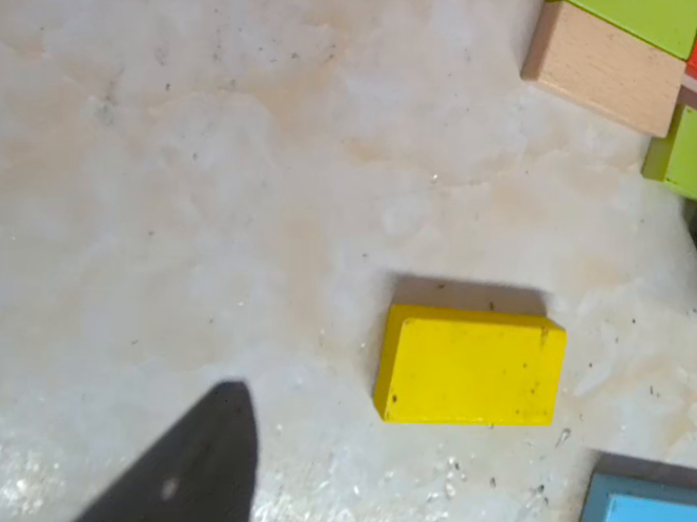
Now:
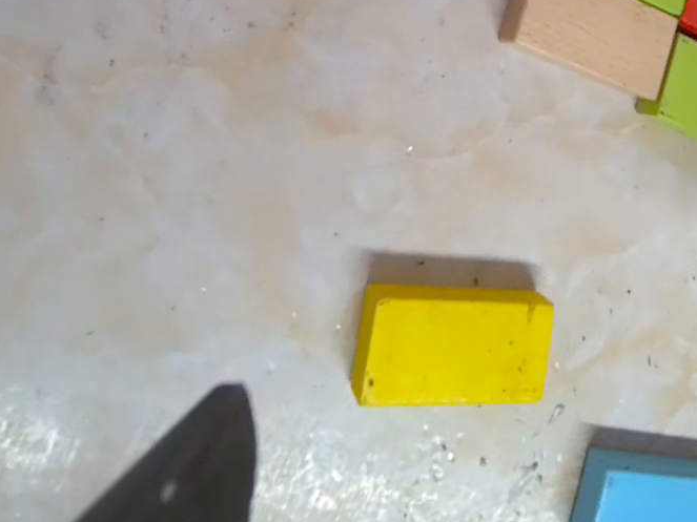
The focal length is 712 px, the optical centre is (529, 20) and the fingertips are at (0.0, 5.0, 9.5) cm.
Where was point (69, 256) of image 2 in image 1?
[120, 268]
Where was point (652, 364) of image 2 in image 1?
[654, 394]
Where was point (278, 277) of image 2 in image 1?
[309, 295]
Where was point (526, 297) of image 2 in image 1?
[538, 323]
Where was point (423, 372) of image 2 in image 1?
[441, 390]
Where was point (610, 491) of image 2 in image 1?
[613, 514]
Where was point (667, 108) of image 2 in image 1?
[675, 147]
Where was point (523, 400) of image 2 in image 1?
[533, 422]
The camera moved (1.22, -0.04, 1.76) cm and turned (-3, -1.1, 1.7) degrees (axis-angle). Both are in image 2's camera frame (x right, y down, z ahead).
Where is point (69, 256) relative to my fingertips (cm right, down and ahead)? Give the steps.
Same point in image 1: (120, 268)
Lens distortion: small
Without the rotation = (120, 268) rotated by (3, 1.1, -1.7) degrees = (151, 236)
Disparity in x = 151 - 69 = 82 px
Pixels from centre = 151 - 529 = -378 px
Depth = (focal length · move right - pixels from centre · move ahead) / disparity = (712 · 1.22 - (-378) · 1.76) / 82 = (868.64 - (-665.28)) / 82 = 1533.92 / 82 = 18.7 cm
Right of the camera ≈ -12.1 cm
Down from the camera ≈ 5.8 cm
From the fingertips = (right, down, depth) - fingertips = (-12.1, 5.8, 18.7) - (0.0, 5.0, 9.5) = (-12.1, 0.8, 9.2) cm
Between the fingers? no
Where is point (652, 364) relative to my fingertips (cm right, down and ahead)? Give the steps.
Same point in image 1: (654, 394)
Lens distortion: small
Without the rotation = (654, 394) rotated by (3, 1.1, -1.7) degrees = (675, 345)
Disparity in x = 675 - 652 = 23 px
Pixels from centre = 675 - 529 = 146 px
Depth = (focal length · move right - pixels from centre · move ahead) / disparity = (712 · 1.22 - 146 · 1.76) / 23 = (868.64 - 256.96) / 23 = 611.68 / 23 = 26.6 cm
Right of the camera ≈ 4.6 cm
Down from the camera ≈ 12.1 cm
From the fingertips = (right, down, depth) - fingertips = (4.6, 12.1, 26.6) - (0.0, 5.0, 9.5) = (4.6, 7.1, 17.1) cm
Between the fingers? no
